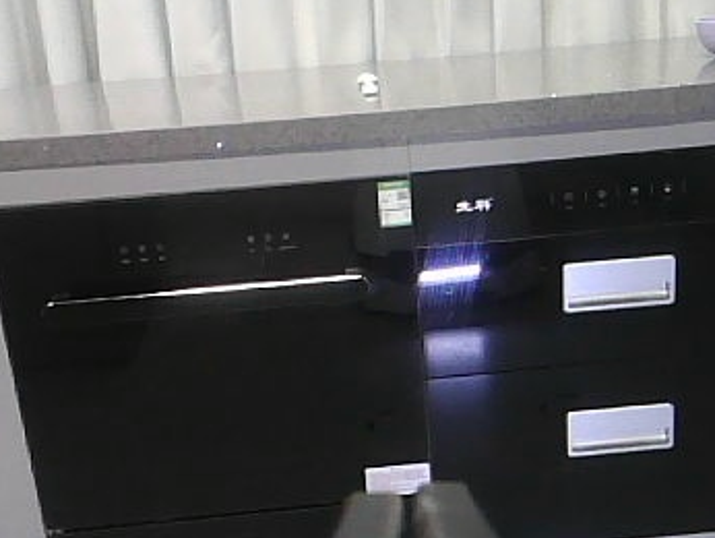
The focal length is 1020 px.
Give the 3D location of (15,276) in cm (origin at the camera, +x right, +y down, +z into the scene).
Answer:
(-47.1, 1.1, 145.5)

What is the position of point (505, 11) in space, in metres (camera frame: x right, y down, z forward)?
(0.282, -0.489, 1.977)

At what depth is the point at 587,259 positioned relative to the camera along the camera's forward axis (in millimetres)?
1479

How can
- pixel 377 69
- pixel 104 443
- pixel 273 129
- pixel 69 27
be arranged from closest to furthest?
pixel 273 129
pixel 104 443
pixel 377 69
pixel 69 27

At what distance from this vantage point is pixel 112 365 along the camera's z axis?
4.911 feet

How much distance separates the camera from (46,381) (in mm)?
1501

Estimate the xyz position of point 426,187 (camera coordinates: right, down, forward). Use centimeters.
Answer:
(9.7, -11.3, 144.0)

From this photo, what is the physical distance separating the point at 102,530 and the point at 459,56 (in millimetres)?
1056

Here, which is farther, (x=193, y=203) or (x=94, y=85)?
(x=94, y=85)

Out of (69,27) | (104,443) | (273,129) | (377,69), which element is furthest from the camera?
(69,27)

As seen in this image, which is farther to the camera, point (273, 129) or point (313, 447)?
point (313, 447)

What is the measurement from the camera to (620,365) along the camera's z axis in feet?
5.028

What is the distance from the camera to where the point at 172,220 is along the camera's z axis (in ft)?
4.731

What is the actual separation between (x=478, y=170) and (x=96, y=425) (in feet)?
2.182

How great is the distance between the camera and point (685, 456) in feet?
5.196

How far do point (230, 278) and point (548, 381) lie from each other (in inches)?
19.54

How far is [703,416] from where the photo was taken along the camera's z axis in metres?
1.563

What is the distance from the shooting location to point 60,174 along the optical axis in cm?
141.6

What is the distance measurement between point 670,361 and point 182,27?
1093 mm

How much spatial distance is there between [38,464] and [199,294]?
14.19 inches

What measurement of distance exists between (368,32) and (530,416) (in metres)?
0.851

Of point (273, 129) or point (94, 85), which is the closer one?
point (273, 129)

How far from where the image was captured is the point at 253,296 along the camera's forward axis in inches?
57.56
